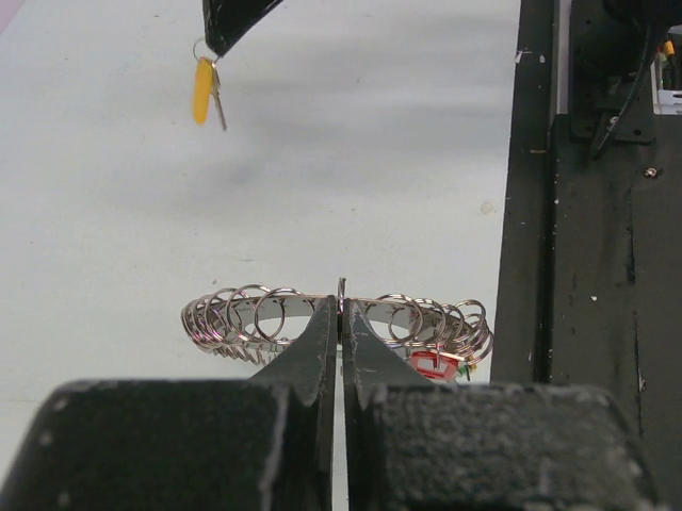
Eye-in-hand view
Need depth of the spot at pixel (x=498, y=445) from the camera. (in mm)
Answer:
32 millimeters.
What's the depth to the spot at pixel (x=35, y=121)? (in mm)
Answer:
510 millimeters.
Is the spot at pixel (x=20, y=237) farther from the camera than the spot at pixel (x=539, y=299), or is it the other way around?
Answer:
The spot at pixel (x=20, y=237).
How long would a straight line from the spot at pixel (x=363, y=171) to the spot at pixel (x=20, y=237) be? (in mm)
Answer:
371 millimeters.
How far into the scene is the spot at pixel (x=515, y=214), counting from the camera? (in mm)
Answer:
373 millimeters.
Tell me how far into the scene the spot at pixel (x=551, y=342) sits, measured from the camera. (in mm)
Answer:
318 millimeters.
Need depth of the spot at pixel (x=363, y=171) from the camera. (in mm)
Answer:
409 millimeters.
